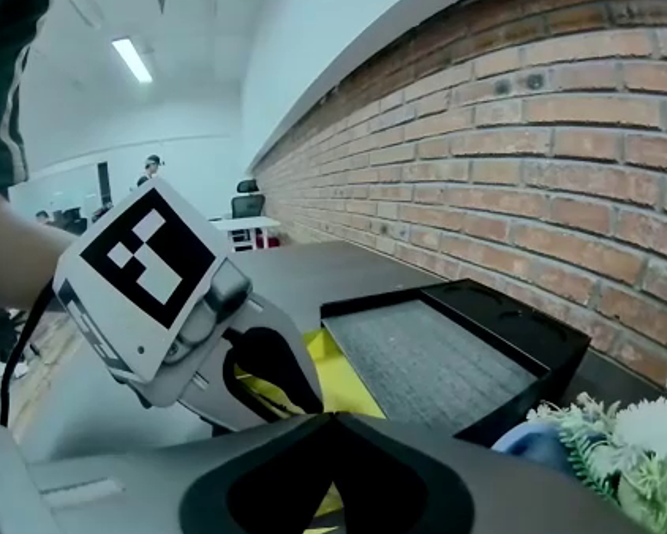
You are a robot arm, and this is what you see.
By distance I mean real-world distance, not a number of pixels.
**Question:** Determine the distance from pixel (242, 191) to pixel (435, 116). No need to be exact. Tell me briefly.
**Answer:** Around 121 inches, point to point.

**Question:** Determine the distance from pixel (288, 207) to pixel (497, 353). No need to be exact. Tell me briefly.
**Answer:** Around 79 inches, point to point.

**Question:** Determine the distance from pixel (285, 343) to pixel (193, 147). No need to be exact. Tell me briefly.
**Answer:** Around 185 inches, point to point.

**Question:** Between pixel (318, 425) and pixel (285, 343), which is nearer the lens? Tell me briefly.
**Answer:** I'd say pixel (318, 425).

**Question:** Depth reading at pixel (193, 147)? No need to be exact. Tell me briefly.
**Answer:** I'd estimate 143 inches.

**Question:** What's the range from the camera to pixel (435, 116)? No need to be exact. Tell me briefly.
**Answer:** Maybe 21 inches.

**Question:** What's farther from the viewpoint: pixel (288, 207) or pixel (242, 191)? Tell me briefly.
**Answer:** Pixel (242, 191), I'd say.

